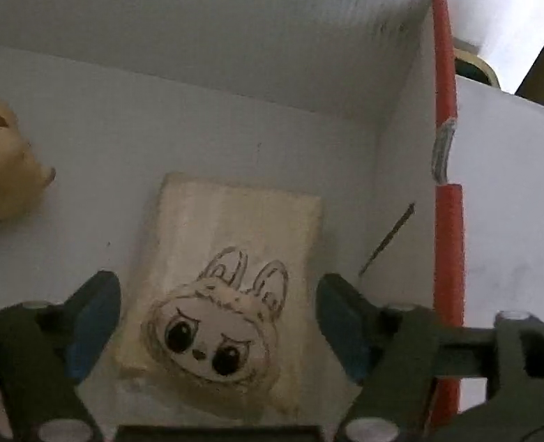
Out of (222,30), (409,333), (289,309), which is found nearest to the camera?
(409,333)

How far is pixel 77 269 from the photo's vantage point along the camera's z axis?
23.9 cm

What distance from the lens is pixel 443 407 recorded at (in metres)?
0.119

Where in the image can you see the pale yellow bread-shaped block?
(232,244)

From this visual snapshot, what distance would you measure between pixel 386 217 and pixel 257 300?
83 millimetres

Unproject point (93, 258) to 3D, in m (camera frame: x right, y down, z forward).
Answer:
(-0.087, 0.019, 0.243)

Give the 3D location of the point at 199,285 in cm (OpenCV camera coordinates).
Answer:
(-2.7, 2.4, 19.1)

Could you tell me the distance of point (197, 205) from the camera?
239 mm

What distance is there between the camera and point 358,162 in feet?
0.972

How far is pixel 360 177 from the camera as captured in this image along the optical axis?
11.47 inches

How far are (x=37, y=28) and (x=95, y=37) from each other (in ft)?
0.136

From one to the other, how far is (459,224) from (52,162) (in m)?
0.212

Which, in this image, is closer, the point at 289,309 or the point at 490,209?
the point at 289,309

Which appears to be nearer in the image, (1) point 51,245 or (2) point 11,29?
(1) point 51,245

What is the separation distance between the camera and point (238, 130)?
29.6cm

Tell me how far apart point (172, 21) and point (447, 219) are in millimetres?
188

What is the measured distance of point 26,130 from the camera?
0.274 m

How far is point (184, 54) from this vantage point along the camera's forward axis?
0.287m
